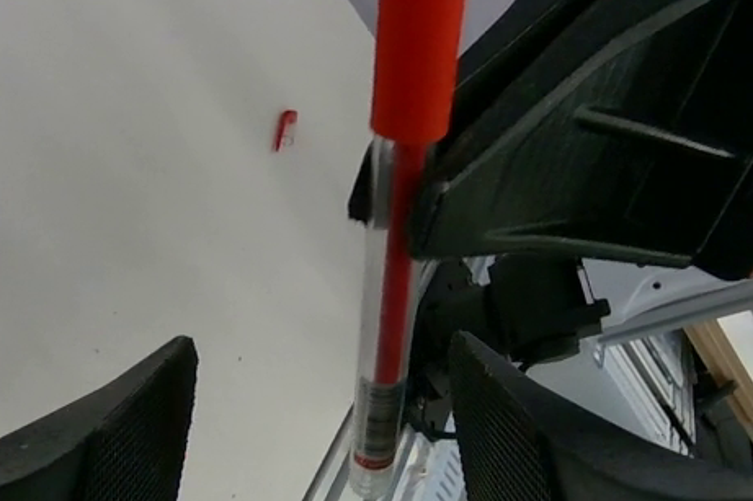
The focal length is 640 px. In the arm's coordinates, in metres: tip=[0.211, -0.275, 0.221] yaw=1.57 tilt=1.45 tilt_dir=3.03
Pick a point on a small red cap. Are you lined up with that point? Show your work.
Small red cap: at (285, 129)
Going straight down, the gripper lands at: (317, 349)
Offset right in the picture ~ 0.154 m (measured parallel to the ground, though from here the point appears left of the landing spot)
Offset up in the picture ~ 0.301 m
Picture right, in the arm's axes = (cos(yaw), sin(yaw)) = (cos(1.57), sin(1.57)) = (0.001, 1.000)
Picture up, in the arm's axes = (-sin(yaw), cos(yaw)) = (-1.000, 0.001)
Move = offset right * picture right + offset up * picture up = 0.154 * (0.001, 1.000) + 0.301 * (-1.000, 0.001) = (-0.301, 0.154) m
New position = tip + move = (0.211, -0.275) + (-0.301, 0.154) = (-0.090, -0.121) m
Distance to move = sqrt((-0.301)**2 + 0.154**2) = 0.338 m
Lined up (within 0.02 m)? 0.338 >= 0.02, so no
